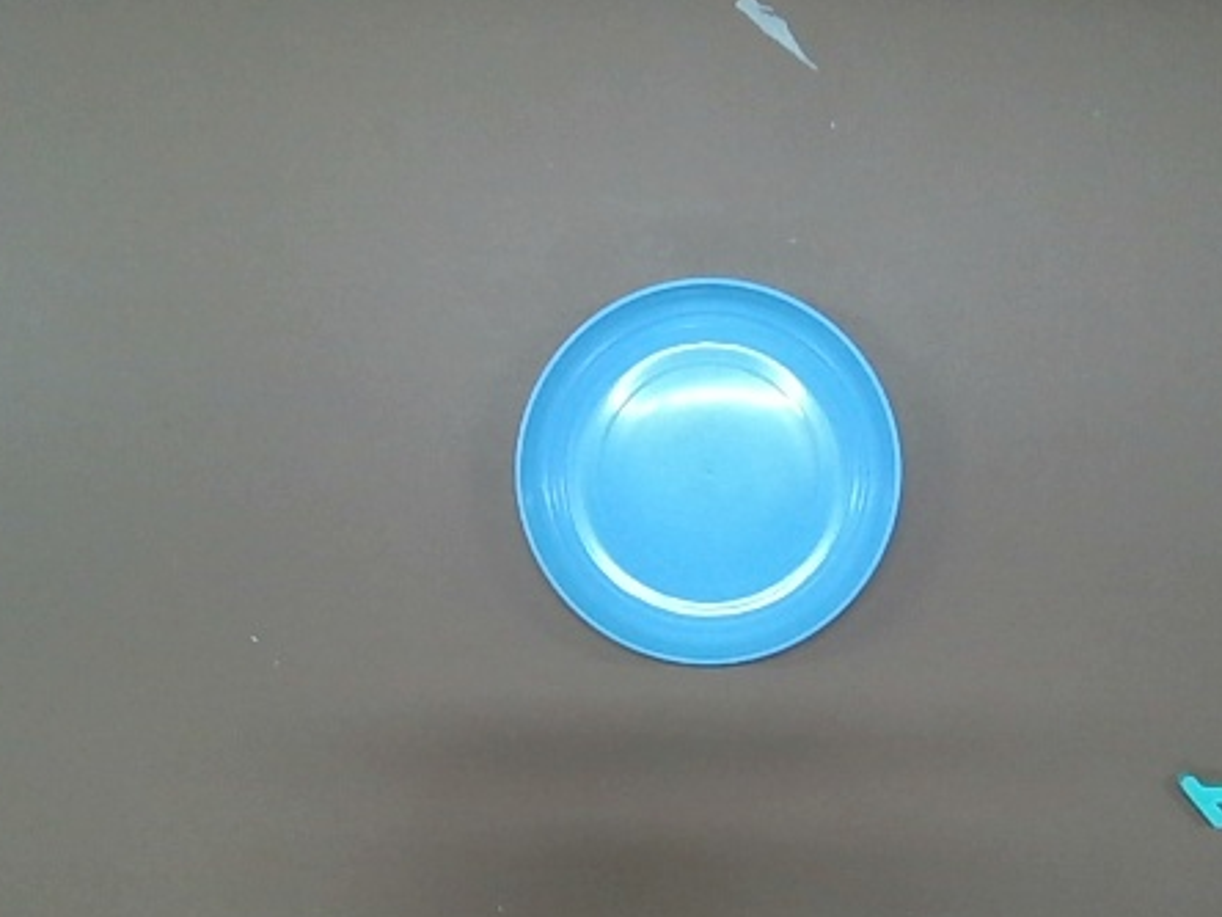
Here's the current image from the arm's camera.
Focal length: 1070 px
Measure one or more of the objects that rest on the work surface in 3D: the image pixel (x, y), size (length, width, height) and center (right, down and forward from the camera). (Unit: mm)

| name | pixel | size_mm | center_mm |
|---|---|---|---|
| blue plate | [708, 469] | [193, 192, 22] | [51, 8, 561] |

